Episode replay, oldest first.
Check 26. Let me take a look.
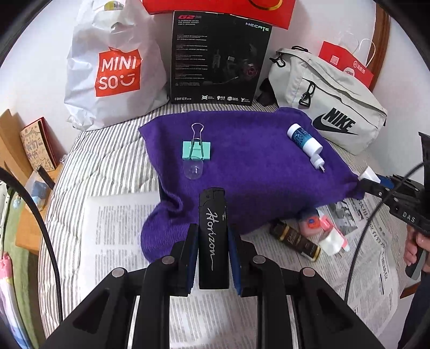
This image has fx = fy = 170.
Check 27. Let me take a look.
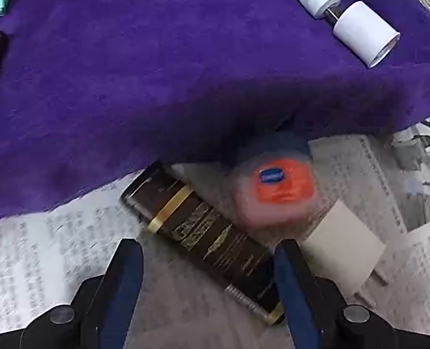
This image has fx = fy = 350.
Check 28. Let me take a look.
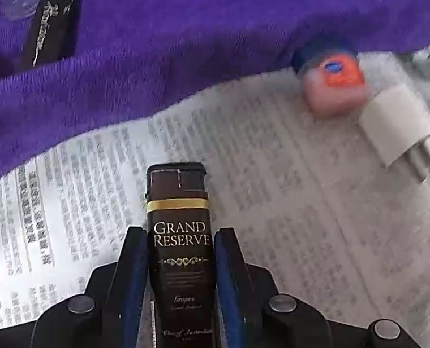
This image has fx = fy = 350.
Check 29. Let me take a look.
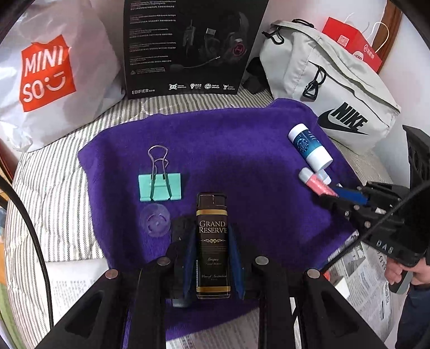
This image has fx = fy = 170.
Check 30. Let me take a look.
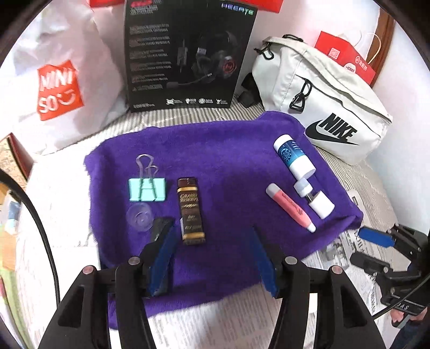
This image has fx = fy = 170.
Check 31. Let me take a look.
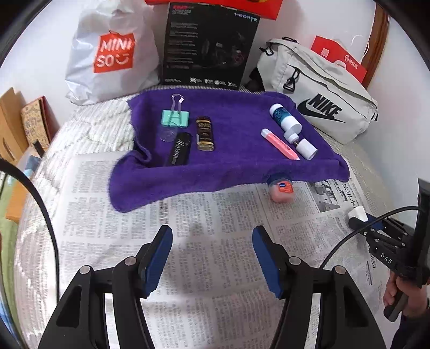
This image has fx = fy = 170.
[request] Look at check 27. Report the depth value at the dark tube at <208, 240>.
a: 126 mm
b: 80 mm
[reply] a
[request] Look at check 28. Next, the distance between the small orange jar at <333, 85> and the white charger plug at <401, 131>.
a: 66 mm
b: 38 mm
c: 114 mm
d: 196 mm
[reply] b
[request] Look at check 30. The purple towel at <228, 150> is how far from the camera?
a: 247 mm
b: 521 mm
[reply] a
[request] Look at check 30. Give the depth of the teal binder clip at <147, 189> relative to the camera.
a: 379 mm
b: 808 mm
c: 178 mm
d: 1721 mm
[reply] c
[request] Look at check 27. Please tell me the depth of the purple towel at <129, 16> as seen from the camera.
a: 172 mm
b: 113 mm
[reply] a
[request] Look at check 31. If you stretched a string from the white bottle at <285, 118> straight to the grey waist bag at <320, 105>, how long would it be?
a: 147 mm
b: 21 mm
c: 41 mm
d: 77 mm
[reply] a
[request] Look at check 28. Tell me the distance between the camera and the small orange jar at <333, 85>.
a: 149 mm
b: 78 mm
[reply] a
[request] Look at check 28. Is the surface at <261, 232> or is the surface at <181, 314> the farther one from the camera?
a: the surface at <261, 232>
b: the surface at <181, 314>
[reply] a
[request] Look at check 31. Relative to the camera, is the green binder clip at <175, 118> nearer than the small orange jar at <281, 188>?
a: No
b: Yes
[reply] a
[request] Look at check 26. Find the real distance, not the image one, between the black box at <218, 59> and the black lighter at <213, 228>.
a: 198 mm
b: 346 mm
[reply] b
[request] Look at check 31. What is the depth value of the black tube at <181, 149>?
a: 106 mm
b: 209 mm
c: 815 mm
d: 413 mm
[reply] b
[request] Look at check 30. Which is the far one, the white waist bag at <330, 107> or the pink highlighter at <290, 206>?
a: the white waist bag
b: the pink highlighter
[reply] a
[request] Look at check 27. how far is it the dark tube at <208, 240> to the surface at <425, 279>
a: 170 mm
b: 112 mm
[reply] b
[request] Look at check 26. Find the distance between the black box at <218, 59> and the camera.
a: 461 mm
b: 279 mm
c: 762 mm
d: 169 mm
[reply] b
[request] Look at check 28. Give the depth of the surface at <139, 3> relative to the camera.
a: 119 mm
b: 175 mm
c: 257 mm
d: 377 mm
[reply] b
